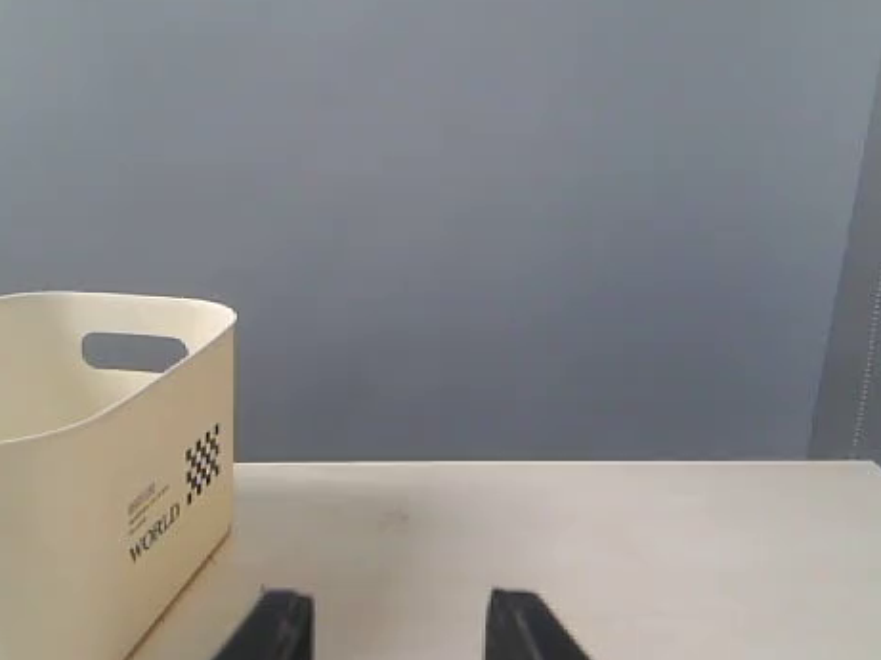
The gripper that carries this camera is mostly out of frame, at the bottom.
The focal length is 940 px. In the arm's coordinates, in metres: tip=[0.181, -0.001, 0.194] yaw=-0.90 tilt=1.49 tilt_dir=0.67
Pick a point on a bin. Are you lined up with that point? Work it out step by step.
Bin: at (18, 484)
Where the gripper would land if lowered vertically: below the picture
Error right in the picture ≈ -0.160 m
Error up in the picture ≈ 0.249 m
Picture right, in the arm's axes = (cos(yaw), sin(yaw)) = (cos(-0.90), sin(-0.90)) = (0.622, -0.783)
Picture up, in the arm's axes = (-sin(yaw), cos(yaw)) = (0.783, 0.622)
Move = error right × picture right + error up × picture up = -0.160 × (0.622, -0.783) + 0.249 × (0.783, 0.622) = (0.095, 0.280) m
Target = tip + move = (0.181, -0.001) + (0.095, 0.280) = (0.276, 0.279) m
Distance to move = √(0.095² + 0.280²) = 0.296 m
Lined up (within 0.02 m)? 0.296 ≥ 0.02, so no
